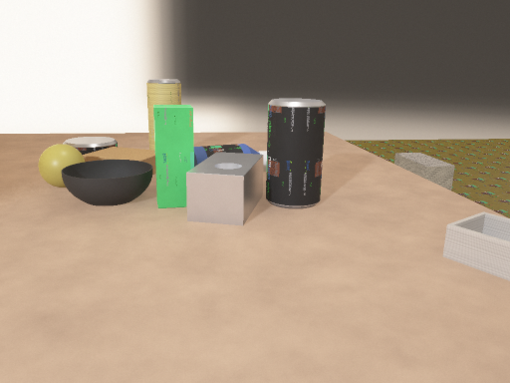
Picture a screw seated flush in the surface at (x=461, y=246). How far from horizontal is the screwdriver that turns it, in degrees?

0

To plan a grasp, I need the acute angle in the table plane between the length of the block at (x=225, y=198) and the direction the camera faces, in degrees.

11

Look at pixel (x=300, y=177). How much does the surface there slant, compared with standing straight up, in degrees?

0

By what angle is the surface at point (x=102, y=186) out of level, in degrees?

81

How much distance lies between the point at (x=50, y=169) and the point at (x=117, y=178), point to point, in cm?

12.4

